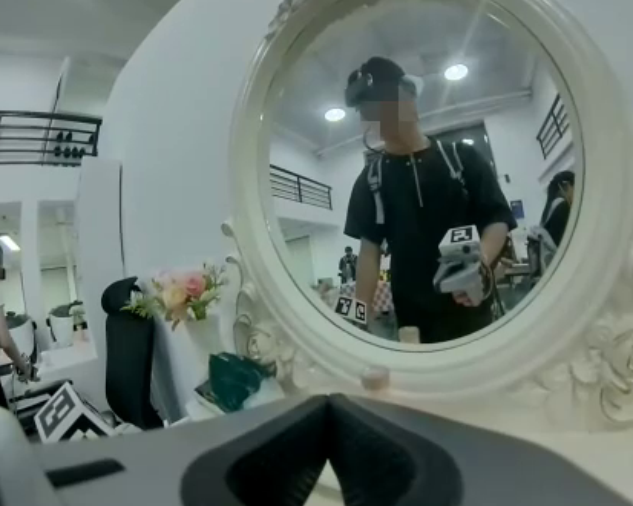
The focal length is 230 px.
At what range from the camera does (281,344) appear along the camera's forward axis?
36.4cm

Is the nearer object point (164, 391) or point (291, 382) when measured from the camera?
point (291, 382)

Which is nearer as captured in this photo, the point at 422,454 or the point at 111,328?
the point at 422,454

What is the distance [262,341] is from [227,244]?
0.195m

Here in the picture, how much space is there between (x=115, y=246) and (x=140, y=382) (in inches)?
33.95

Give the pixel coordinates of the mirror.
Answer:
(420, 149)

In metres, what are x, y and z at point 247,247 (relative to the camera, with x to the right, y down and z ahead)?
(-0.116, -0.010, 0.382)

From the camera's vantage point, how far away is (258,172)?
0.411 m

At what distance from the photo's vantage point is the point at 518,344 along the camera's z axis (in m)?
0.168

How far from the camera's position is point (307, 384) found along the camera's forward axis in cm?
33.3

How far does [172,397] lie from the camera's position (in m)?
0.801

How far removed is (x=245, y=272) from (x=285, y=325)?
0.126 meters

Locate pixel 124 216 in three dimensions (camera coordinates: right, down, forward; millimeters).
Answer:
(-1054, -223, 1081)

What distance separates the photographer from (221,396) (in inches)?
11.97

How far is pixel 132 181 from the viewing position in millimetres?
964

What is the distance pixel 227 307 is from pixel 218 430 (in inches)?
16.15

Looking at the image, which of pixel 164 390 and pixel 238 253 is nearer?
pixel 238 253

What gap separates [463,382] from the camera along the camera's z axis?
192 mm
